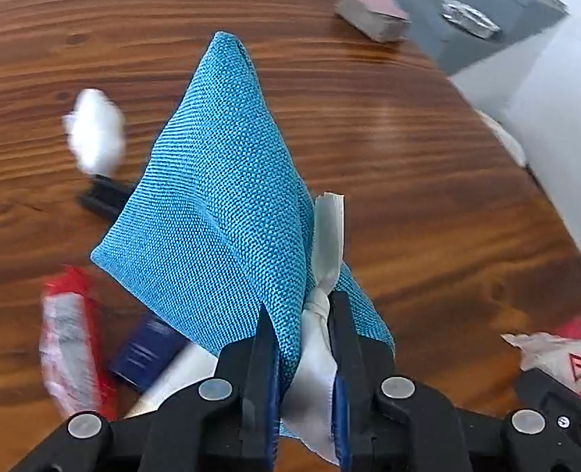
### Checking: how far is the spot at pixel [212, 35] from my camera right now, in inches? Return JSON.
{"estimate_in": 18.2}

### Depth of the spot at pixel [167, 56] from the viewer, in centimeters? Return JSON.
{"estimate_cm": 42.0}

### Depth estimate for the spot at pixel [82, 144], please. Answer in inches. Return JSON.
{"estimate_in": 11.3}

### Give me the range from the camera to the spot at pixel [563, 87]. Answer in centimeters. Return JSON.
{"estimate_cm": 114.0}

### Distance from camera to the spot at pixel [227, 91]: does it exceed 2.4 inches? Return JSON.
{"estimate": true}

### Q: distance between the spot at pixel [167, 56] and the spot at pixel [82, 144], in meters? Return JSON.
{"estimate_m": 0.185}

